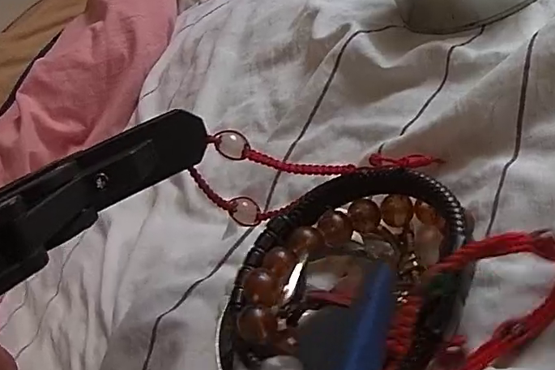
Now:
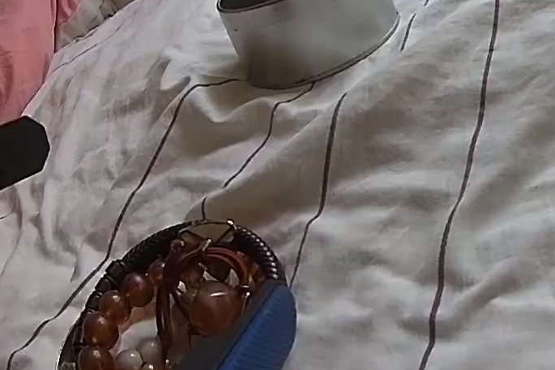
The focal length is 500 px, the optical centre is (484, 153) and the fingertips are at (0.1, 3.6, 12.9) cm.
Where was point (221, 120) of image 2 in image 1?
[390, 66]
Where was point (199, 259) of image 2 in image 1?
[375, 209]
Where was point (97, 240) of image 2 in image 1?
[253, 194]
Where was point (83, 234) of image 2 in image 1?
[234, 188]
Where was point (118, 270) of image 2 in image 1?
[281, 224]
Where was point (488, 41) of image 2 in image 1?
out of view
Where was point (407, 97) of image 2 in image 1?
out of view
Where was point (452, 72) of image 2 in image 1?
out of view
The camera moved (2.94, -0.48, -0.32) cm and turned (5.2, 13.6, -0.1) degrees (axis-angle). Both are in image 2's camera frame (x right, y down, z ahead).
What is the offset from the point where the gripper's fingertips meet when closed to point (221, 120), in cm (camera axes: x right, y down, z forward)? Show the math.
Same point in image 1: (390, 66)
Lens distortion: too large to triangulate
Depth by eye ≈ 21.3 cm
Right of the camera ≈ -12.4 cm
Down from the camera ≈ -1.6 cm
From the fingertips = (right, down, depth) − fingertips = (-12.4, -1.6, 21.3) − (0.1, 3.6, 12.9) = (-12.5, -5.2, 8.4) cm
Between the fingers? no
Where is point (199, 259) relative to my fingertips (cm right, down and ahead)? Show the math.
Same point in image 1: (375, 209)
Lens distortion: too large to triangulate
Depth by eye ≈ 14.0 cm
Right of the camera ≈ -9.2 cm
Down from the camera ≈ 3.4 cm
From the fingertips = (right, down, depth) − fingertips = (-9.2, 3.4, 14.0) − (0.1, 3.6, 12.9) = (-9.3, -0.2, 1.1) cm
Between the fingers? no
